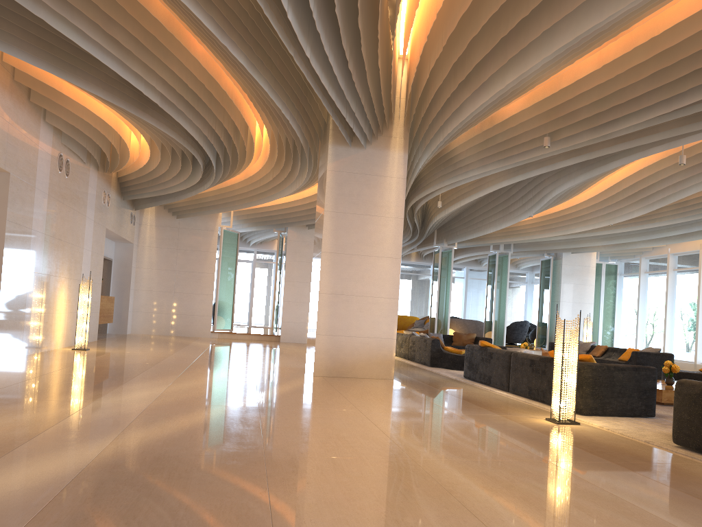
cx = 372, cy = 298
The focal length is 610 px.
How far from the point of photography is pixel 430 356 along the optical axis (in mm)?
12179

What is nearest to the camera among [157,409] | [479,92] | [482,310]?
[157,409]

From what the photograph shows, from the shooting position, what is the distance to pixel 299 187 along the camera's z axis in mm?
12955

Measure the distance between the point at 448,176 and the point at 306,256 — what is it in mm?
8284

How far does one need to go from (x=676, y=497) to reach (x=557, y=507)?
88 centimetres

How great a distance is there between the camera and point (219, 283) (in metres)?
18.6

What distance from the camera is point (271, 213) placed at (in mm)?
18001

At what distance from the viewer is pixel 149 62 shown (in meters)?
7.04

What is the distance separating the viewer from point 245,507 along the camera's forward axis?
2.89 metres

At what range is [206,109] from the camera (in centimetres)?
890

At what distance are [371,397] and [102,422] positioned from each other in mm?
3216

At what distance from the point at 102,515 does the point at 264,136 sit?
36.2 feet

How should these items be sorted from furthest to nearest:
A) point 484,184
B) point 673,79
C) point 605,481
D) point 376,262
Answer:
1. point 484,184
2. point 376,262
3. point 673,79
4. point 605,481

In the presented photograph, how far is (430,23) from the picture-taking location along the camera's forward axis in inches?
245

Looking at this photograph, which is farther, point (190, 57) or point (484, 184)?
point (484, 184)

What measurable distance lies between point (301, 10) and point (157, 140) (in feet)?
20.9

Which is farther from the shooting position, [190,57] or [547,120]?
[547,120]

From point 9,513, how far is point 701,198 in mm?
13326

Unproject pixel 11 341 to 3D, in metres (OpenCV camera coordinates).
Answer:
(-5.25, 0.62, 8.86)

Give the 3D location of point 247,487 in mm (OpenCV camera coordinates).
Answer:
(-661, 998, 3214)

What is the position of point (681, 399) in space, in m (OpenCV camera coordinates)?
(2.58, 0.84, 5.07)

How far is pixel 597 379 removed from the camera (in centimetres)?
665

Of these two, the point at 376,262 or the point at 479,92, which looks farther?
the point at 376,262
